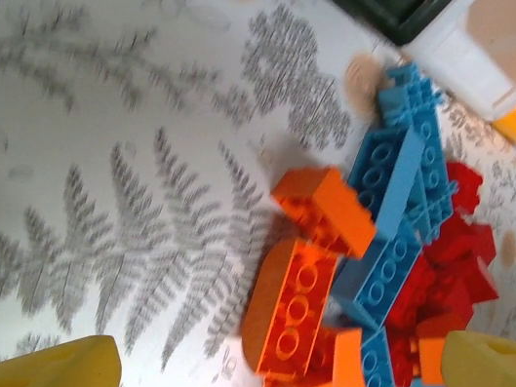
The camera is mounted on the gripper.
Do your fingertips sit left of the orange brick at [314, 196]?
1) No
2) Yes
2)
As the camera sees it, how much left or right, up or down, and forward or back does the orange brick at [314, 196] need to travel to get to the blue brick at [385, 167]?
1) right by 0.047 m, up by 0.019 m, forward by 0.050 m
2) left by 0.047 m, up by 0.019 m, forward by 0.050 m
1)
